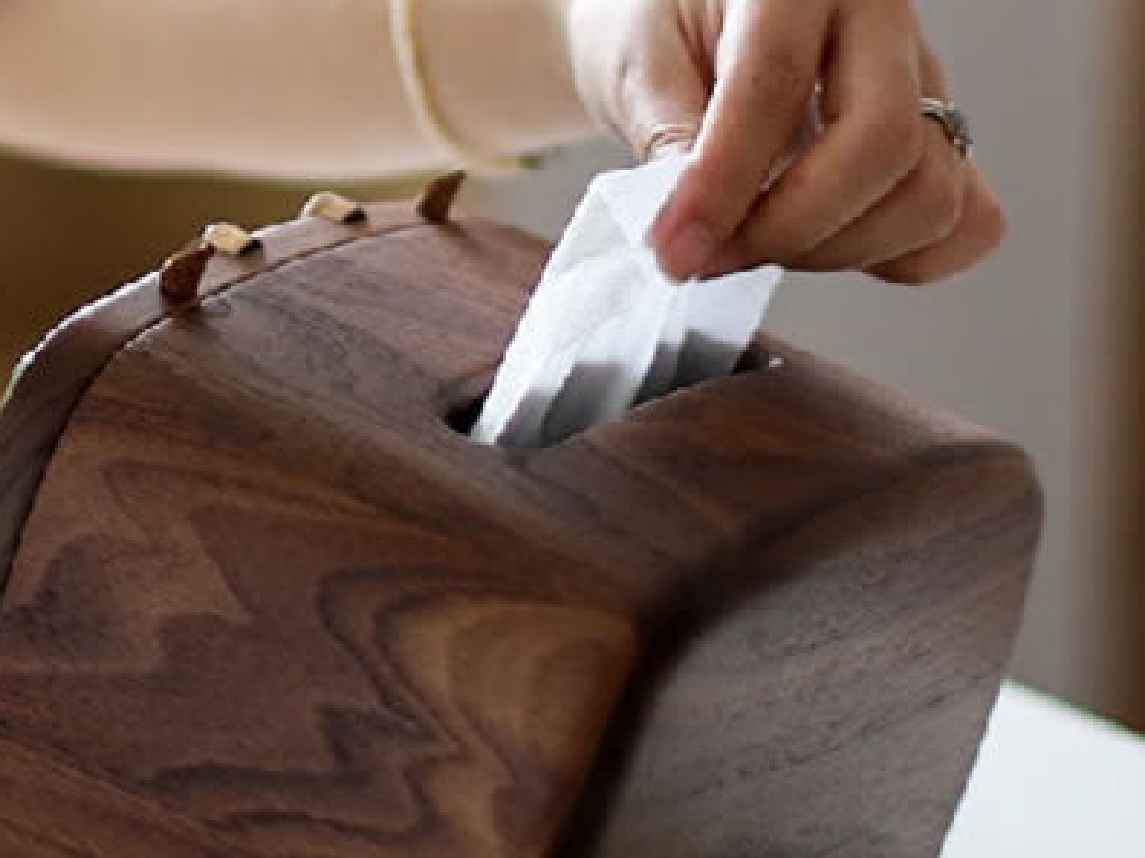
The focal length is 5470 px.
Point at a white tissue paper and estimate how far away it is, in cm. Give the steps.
Position in the image: (617, 319)
Edge pixels: (492, 443), (683, 154)
Size in the image = √((683 − 492)² + (443 − 154)²) = 346 px
Real size ≈ 6.8 cm
Depth = focal length × real size / size in the image = 5470 × 6.8 / 346 = 107.5 cm
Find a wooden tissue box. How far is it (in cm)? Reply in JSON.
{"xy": [435, 671], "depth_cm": 103.3}
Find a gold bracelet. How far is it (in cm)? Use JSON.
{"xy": [412, 18], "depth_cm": 141.3}
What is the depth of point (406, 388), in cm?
108.4
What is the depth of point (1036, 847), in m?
1.234
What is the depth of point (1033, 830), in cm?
124.4
